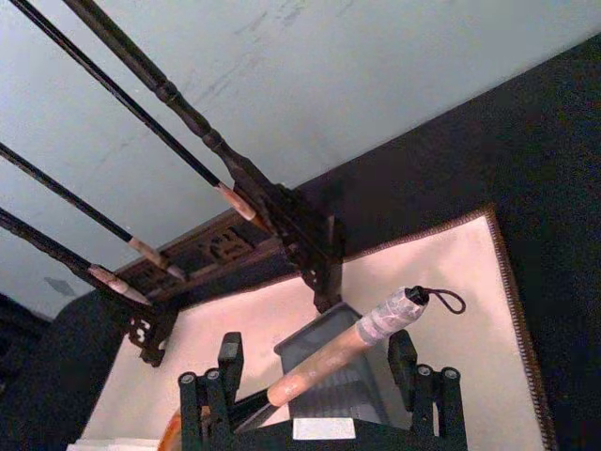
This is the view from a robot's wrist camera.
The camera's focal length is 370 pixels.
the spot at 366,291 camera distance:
30.1 centimeters
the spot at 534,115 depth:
30.2 centimeters
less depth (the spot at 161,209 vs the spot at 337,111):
The spot at 337,111
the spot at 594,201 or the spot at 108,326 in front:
The spot at 594,201
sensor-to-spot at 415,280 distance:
27.6 centimeters
